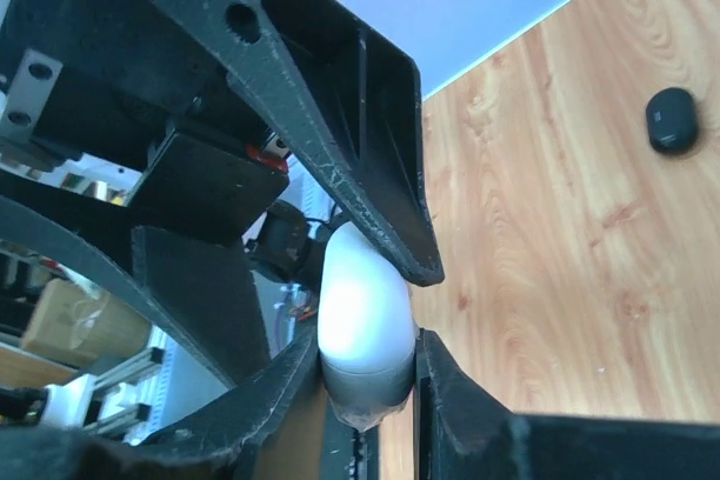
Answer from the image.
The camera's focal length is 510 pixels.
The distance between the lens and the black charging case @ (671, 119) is 16.8 inches.
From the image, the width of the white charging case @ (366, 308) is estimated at 0.9 inches.
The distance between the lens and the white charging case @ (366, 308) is 4.7 inches.
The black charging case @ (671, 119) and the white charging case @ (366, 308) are 16.5 inches apart.
